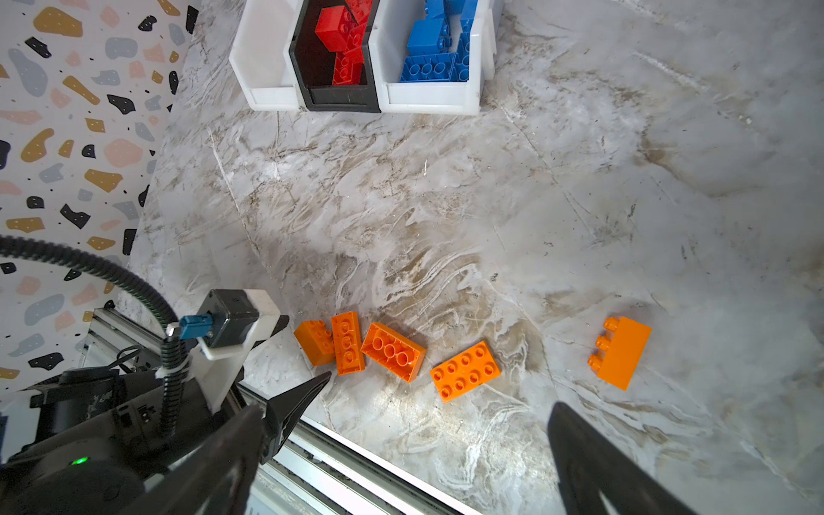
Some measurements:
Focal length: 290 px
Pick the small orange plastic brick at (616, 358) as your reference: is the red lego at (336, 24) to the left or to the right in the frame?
left
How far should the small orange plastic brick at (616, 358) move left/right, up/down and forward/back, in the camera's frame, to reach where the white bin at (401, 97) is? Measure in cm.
left by 16.2; up by 23.9; forward by 11.0
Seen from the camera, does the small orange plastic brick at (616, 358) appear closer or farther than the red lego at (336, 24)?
closer
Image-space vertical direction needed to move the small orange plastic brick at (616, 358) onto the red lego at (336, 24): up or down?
up
